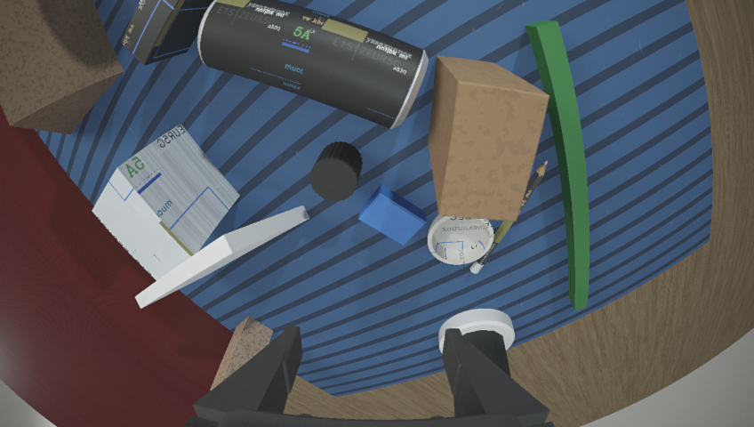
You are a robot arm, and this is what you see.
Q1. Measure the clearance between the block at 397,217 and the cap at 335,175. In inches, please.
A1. 0.7 inches

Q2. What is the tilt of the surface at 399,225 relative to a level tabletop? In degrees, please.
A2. 0°

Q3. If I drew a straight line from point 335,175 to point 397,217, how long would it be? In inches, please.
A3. 2.4 inches

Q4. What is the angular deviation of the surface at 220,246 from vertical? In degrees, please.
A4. 65°

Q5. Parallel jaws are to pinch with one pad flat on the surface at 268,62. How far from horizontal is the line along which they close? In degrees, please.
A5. 75°

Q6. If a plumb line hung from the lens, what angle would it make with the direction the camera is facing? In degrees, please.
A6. 35°

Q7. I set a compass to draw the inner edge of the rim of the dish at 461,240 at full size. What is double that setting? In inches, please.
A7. 1.9 inches

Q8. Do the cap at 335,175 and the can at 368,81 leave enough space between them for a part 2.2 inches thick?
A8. no

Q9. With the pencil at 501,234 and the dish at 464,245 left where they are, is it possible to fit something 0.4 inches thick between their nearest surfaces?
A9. no

